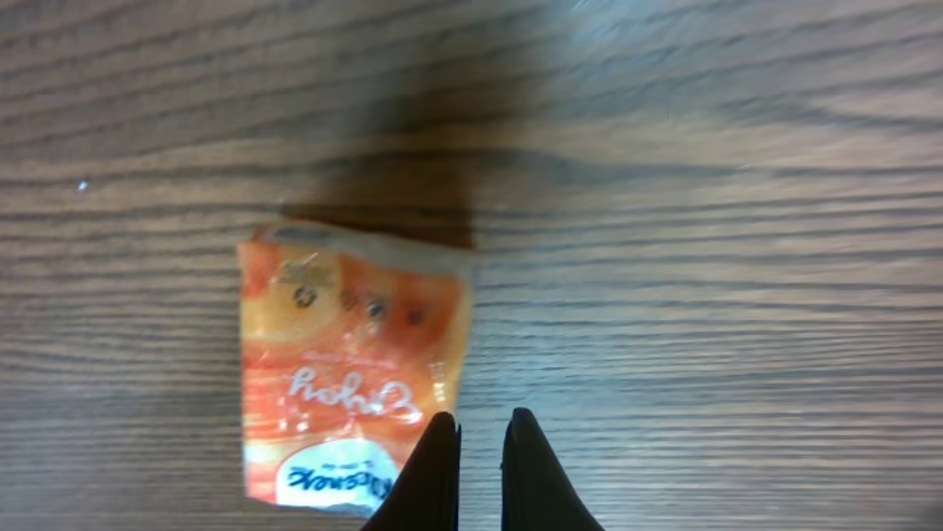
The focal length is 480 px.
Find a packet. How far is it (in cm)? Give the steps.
Location: (358, 297)
Opposite edges: (241, 356), (458, 384)
Span in the image = √((458 - 241)² + (384 - 356)²) = 219 px
Physical span ≈ 5.6 cm
Distance = focal length × physical span / span in the image = 480 × 5.6 / 219 = 12.3 cm
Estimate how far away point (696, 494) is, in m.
0.151
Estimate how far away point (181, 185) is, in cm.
12.3
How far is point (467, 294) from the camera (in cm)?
12.6
